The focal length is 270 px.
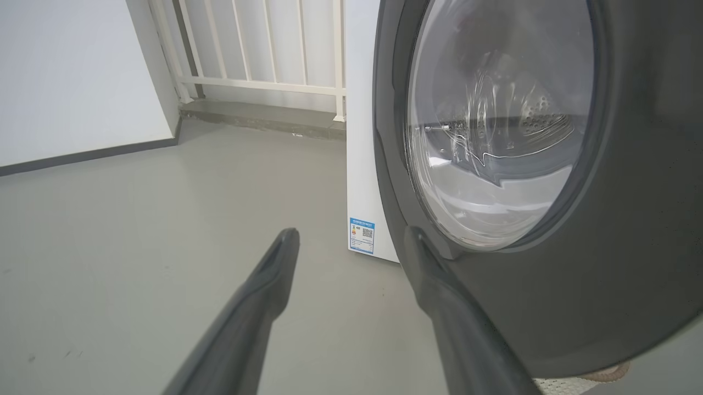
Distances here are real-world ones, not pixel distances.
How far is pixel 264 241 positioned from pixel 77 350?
41.2cm

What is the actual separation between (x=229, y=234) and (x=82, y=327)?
344 millimetres

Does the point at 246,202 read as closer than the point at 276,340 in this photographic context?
No

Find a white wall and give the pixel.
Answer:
[71, 77]

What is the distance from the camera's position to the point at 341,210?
84.4cm

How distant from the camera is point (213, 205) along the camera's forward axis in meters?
0.811

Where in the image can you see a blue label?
(361, 235)

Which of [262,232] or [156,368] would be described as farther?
[262,232]

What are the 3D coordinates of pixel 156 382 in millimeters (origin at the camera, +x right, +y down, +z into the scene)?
(-333, 295, 433)

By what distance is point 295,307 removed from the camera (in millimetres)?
571

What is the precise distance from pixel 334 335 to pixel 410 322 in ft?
0.544

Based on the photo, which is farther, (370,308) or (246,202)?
(246,202)

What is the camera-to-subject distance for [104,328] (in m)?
0.494

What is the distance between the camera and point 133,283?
0.579 m

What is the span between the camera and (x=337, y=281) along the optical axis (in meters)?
0.637

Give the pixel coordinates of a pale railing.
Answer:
[270,49]

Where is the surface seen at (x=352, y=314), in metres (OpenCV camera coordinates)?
(0.000, 0.227, 0.571)

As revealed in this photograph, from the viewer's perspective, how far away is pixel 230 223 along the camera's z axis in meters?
0.756

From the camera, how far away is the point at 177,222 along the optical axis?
737 mm

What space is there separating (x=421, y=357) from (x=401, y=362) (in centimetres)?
4.3
